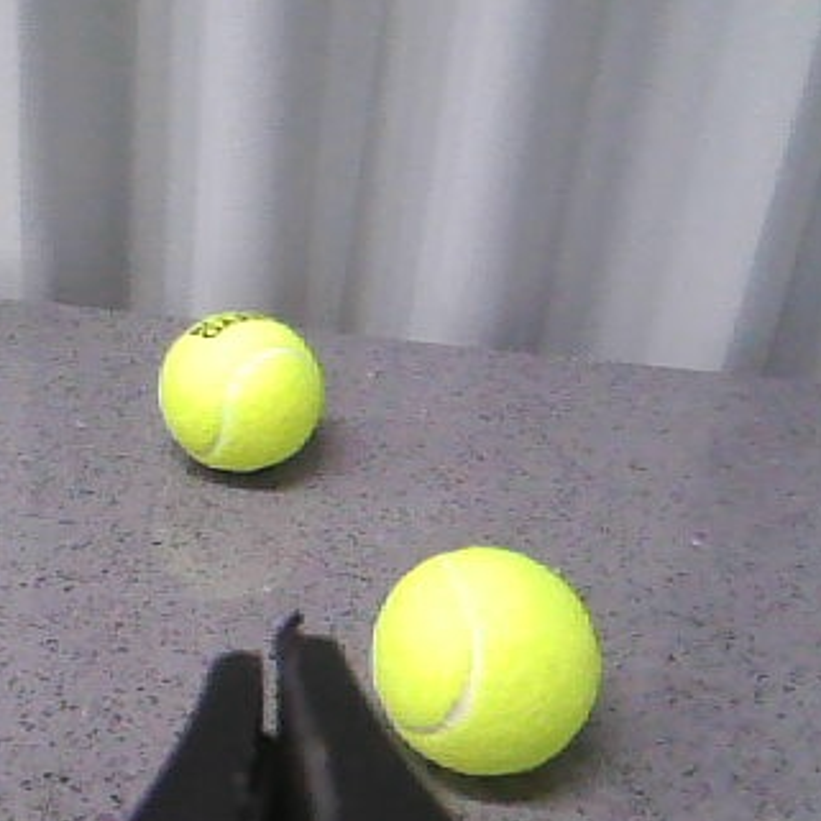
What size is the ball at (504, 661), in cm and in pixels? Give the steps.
Real span ≈ 6.6 cm
Opposite edges: (372, 661), (599, 661)
Span in the image = 599 − 372 = 227 px
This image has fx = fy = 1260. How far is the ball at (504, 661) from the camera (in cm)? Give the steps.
Depth = focal length × real span ÷ span in the image = 1260 × 6.6 ÷ 227 = 36.6 cm
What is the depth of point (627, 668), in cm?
43.3
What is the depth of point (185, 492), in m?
0.514
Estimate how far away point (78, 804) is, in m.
0.362
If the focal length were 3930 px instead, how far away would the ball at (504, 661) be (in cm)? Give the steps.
Depth = focal length × real span ÷ span in the image = 3930 × 6.6 ÷ 227 = 114.3 cm
